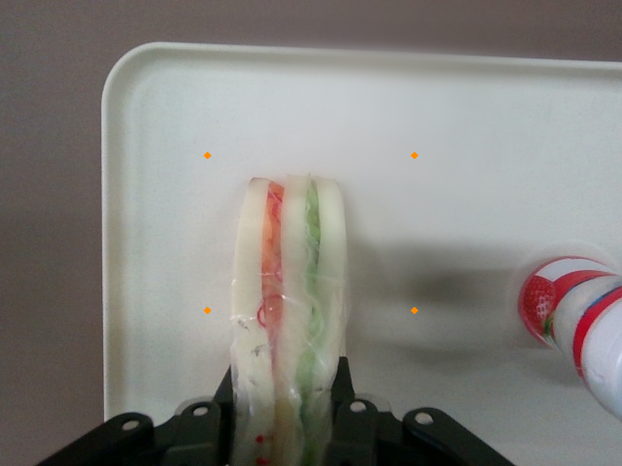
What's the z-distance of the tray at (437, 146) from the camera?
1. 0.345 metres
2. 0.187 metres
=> 2
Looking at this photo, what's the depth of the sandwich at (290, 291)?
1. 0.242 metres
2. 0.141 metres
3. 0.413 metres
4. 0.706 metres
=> 2
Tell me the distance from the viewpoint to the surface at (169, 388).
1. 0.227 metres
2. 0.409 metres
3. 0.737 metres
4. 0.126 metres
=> 1
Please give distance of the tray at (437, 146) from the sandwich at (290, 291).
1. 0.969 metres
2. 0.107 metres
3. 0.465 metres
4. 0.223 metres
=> 2
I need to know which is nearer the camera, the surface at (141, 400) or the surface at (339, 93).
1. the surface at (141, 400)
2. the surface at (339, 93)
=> 2
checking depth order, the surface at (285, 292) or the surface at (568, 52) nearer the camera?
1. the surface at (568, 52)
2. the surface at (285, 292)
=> 2
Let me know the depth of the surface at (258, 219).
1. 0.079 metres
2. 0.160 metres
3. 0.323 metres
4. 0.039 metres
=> 2
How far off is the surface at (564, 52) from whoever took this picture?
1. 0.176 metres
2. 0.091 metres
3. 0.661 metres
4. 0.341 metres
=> 1
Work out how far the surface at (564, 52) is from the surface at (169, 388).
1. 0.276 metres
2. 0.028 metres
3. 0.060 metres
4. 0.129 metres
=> 1
